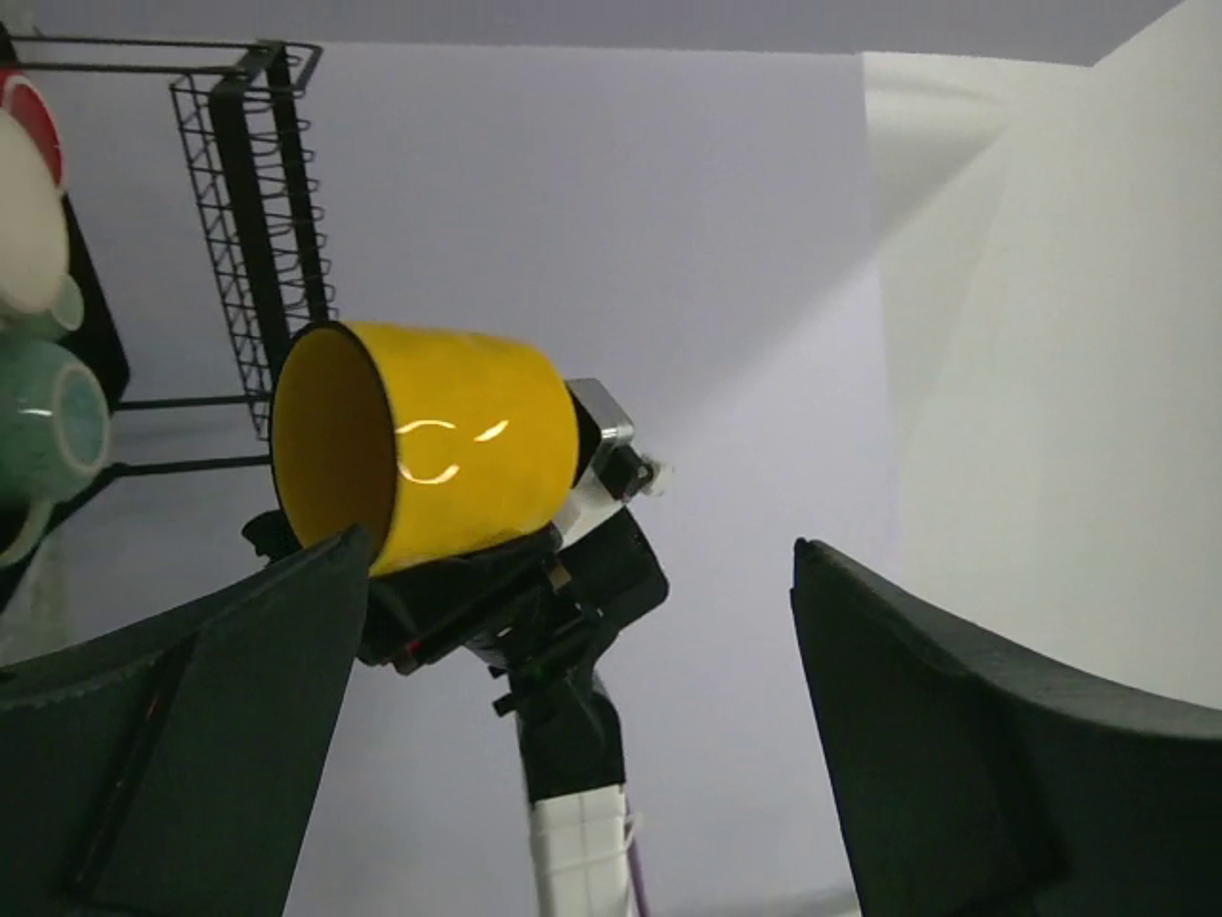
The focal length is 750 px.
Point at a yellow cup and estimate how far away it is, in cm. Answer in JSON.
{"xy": [430, 438], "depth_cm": 23.3}
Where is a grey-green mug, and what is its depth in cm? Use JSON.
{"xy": [52, 402], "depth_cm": 44.3}
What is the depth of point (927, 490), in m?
0.986
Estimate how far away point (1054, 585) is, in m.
1.023
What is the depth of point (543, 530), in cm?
33.5
